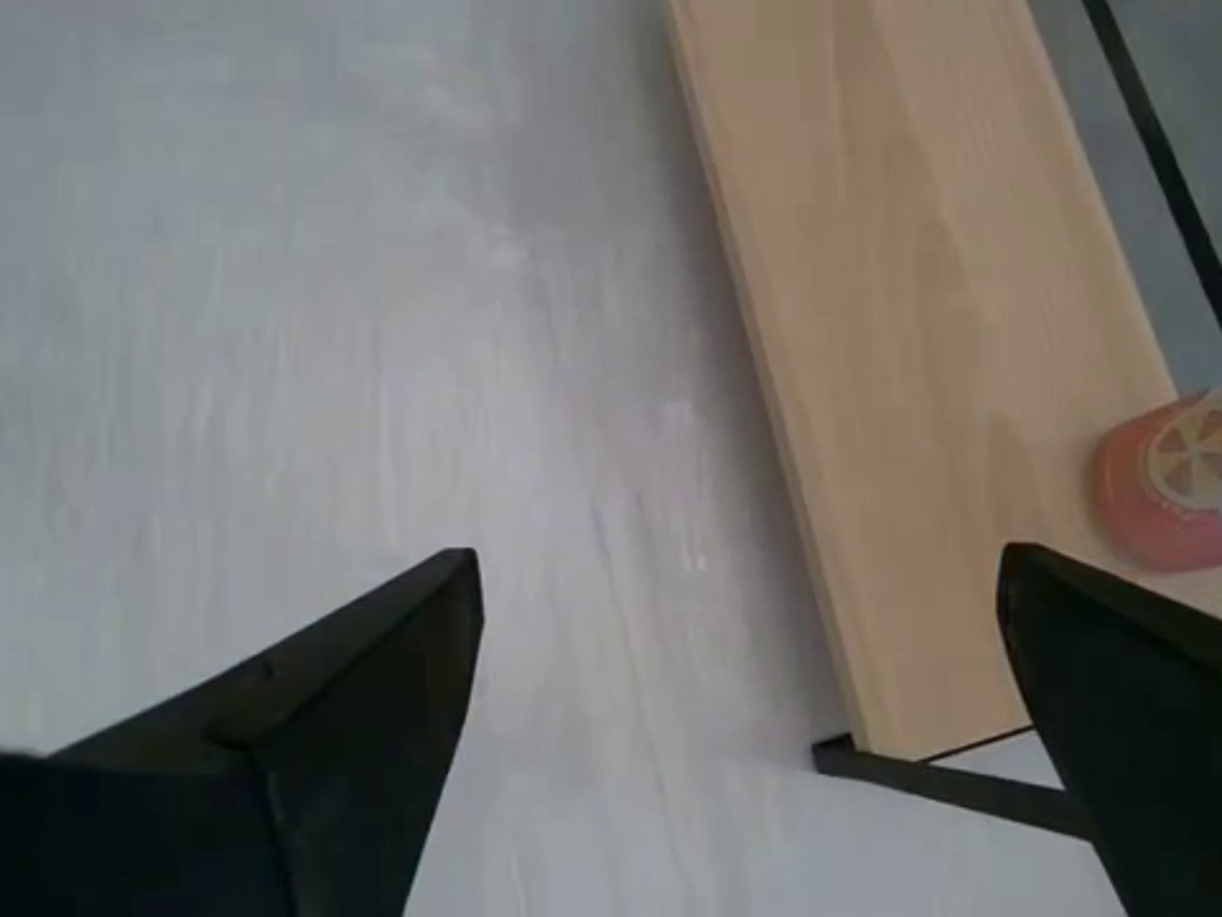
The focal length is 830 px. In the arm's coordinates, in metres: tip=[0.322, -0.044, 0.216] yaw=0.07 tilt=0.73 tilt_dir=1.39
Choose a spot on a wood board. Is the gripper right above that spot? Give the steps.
Wood board: at (955, 342)
Where the gripper would land: (563, 694)
Gap right in the image: about 0.154 m
Gap up in the image: about 0.143 m
Image right, in the arm's axes = (cos(yaw), sin(yaw)) = (cos(0.07), sin(0.07)) = (0.998, 0.070)
Image up, in the arm's axes = (-sin(yaw), cos(yaw)) = (-0.070, 0.998)
Move = gap right * image right + gap up * image up = 0.154 * (0.998, 0.070) + 0.143 * (-0.070, 0.998) = (0.144, 0.153) m
New position = tip + move = (0.322, -0.044) + (0.144, 0.153) = (0.466, 0.109) m
Distance to move = sqrt(0.144^2 + 0.153^2) = 0.210 m
Lined up (within 0.02 m)? 0.210 >= 0.02, so no
